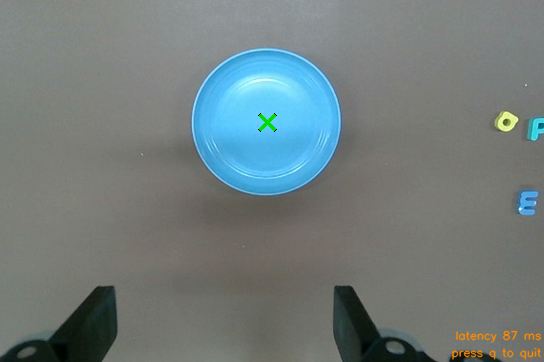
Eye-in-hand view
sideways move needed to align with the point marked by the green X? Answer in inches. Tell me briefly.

It comes to 1.4 in to the right.

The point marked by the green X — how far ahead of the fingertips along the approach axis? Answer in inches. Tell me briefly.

The point marked by the green X is 13.8 in ahead.

